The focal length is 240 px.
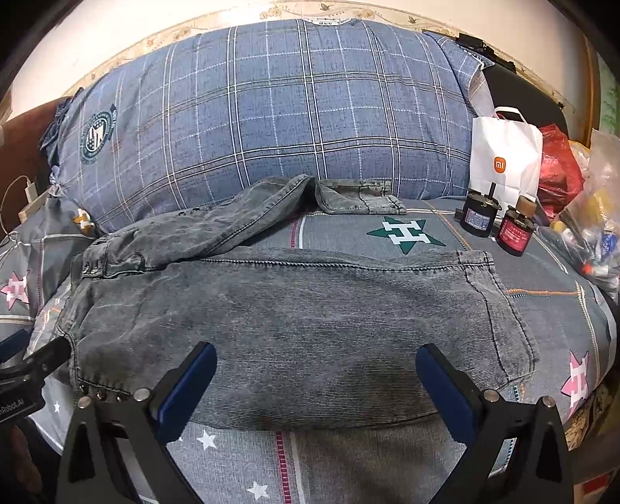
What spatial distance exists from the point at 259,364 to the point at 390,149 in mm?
482

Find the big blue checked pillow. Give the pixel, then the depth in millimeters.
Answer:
[271,115], 434 millimeters

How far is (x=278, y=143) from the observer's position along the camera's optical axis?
45.6cm

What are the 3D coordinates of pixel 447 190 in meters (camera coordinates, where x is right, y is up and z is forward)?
(0.341, 0.159, 0.513)

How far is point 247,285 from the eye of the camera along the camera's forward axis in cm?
24.6

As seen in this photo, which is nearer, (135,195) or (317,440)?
(317,440)

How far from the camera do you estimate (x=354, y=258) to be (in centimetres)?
28.8

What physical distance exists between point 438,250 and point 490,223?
0.136 m

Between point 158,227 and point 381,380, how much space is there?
16.59 inches

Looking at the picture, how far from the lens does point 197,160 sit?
45.2 cm

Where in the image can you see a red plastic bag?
(559, 166)

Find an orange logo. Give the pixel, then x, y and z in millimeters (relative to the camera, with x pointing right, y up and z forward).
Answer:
(499, 165), at (383, 184, 352)

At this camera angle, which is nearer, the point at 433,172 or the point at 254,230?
the point at 254,230

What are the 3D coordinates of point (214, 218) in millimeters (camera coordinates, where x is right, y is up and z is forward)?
(-165, 60, 392)

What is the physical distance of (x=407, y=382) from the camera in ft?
0.492

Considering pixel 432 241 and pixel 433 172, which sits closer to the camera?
pixel 432 241

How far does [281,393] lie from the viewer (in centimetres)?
15.1

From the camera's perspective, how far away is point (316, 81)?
40.2cm

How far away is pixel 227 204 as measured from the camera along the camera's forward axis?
0.451 meters

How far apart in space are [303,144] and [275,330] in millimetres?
389
